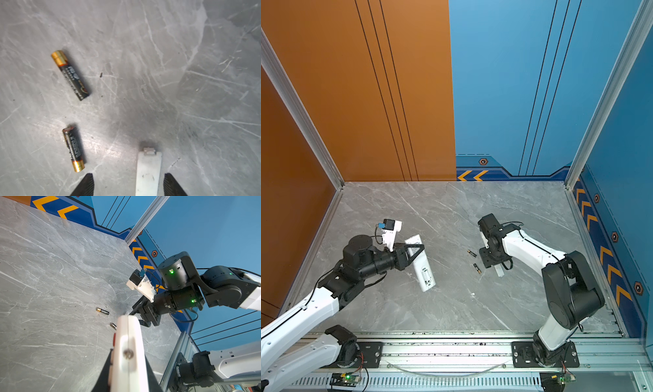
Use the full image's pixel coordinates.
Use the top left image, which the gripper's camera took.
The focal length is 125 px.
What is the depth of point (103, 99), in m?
0.12
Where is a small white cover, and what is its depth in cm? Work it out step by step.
Pixel: (148, 175)
Opposite edges: (136, 173), (159, 175)
Size in the image = √((159 − 136)² + (175 − 173)²) = 23 px
Real size ≈ 2.5 cm
Distance = focal length × real size ÷ size in the image = 125 × 2.5 ÷ 23 = 13.6 cm
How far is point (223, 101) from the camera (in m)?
0.13
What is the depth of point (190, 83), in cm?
12.3
